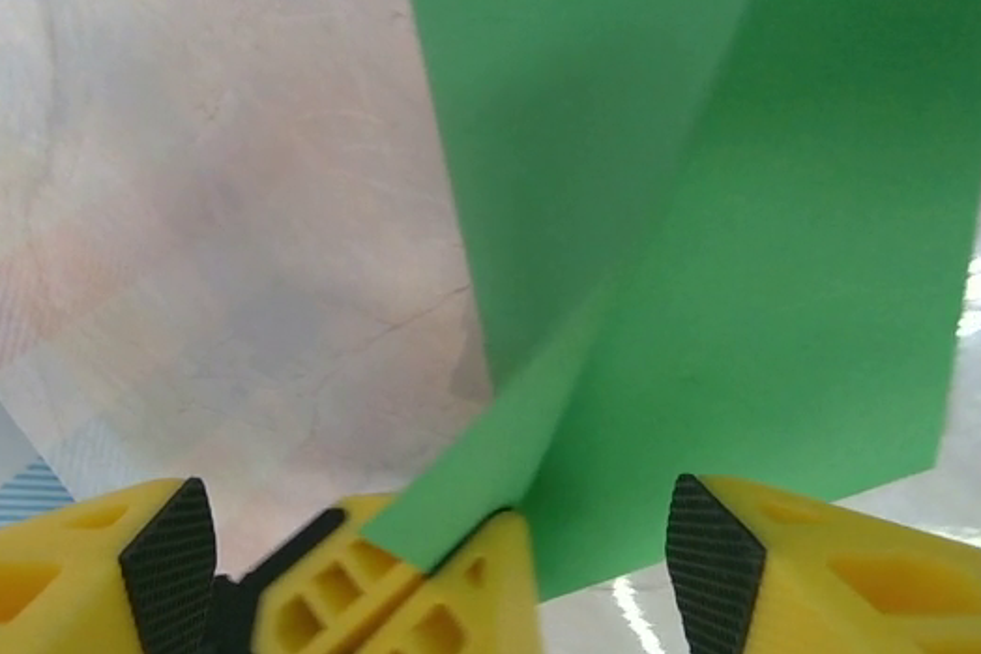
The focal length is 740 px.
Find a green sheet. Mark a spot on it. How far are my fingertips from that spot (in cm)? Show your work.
Where the fingertips would meet: at (439, 514), depth ≈ 9.3 cm
Green sheet: at (712, 102), depth ≈ 12.3 cm
Forward = object depth - fingertip depth = 12.3 - 9.3 = 3.0 cm
Right of the fingertips ≈ 4.6 cm
Down from the fingertips ≈ -5.8 cm
Total distance = √(forward² + right² + down²) = √(3.0² + 4.6² + (-5.8)²) = 8.0 cm
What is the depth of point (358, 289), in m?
0.21
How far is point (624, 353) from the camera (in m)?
0.16
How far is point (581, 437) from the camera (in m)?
0.18
